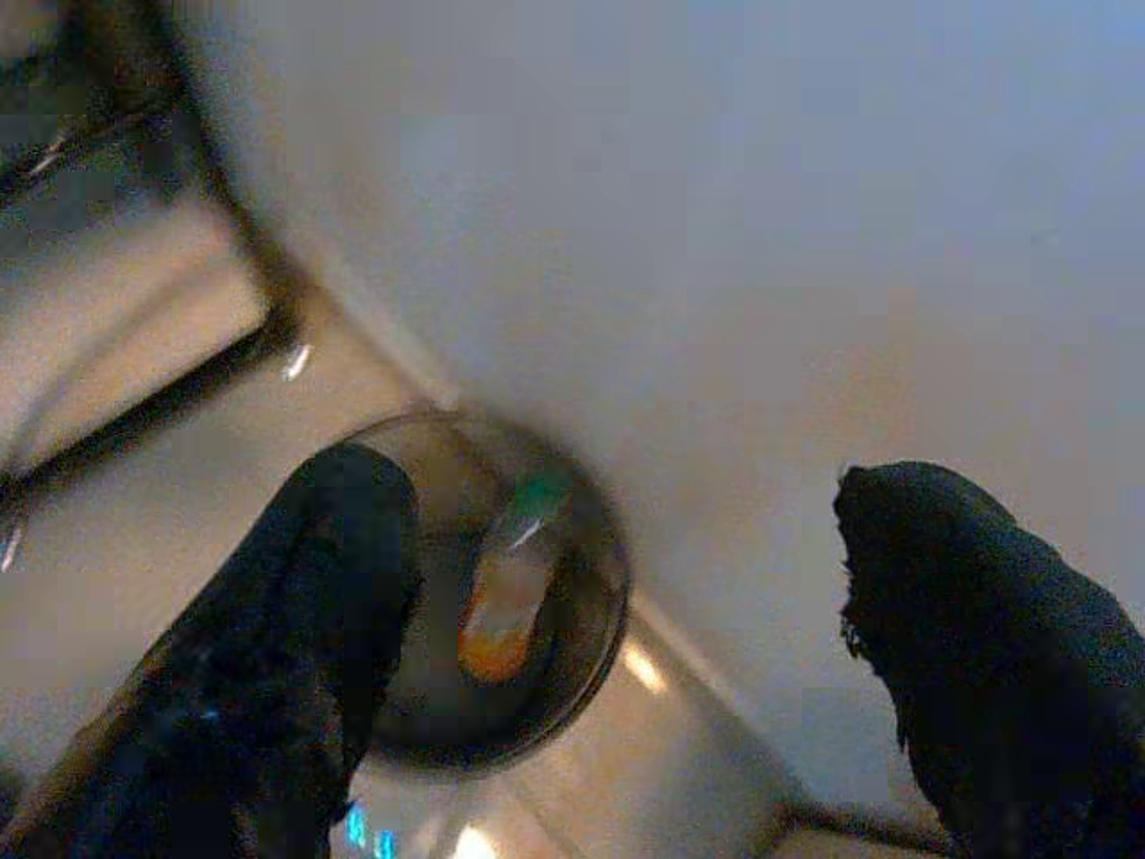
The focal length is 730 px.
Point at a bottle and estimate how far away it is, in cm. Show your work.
Pixel: (519, 550)
Endpoints: (476, 566), (549, 586)
Size in pixels = sqrt((549 - 476)^2 + (586 - 566)^2) = 76 px
True size ≈ 6.2 cm
Depth = focal length * true size / size in pixels = 730 * 6.2 / 76 = 59.6 cm
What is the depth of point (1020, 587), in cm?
7.2
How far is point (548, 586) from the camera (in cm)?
62.7
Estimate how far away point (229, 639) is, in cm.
6.2
